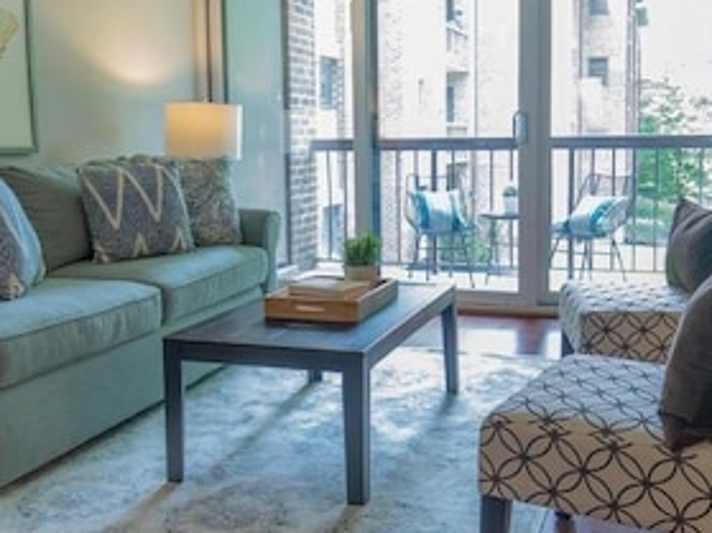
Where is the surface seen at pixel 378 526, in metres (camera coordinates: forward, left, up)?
(2.37, -0.06, -0.67)

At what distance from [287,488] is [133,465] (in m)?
0.52

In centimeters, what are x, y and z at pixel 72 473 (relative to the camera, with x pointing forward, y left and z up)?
(278, 85, -62)

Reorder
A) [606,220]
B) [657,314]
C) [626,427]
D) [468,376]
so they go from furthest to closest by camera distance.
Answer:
[606,220], [468,376], [657,314], [626,427]

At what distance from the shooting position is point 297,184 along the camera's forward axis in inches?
231

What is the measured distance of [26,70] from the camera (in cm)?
421

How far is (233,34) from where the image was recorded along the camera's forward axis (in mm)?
5687

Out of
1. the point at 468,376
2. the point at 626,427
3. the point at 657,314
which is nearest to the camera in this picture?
the point at 626,427

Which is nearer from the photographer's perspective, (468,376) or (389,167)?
(468,376)

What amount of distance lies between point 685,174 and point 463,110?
4.21ft

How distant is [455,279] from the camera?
5689 mm

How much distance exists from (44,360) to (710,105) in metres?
3.73

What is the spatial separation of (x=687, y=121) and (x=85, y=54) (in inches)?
125

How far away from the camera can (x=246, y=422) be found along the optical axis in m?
3.24

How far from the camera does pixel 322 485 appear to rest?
2658 millimetres

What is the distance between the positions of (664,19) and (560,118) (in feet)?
2.42

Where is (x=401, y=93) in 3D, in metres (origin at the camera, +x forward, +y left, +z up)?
(5.42, -0.27, 1.01)

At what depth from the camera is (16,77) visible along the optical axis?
163 inches

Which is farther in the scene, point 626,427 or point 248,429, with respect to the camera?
point 248,429

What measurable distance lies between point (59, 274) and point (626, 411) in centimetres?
240

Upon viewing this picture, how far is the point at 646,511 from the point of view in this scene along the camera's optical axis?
1723 millimetres

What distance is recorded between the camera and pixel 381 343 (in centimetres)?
269

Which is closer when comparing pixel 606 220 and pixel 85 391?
pixel 85 391
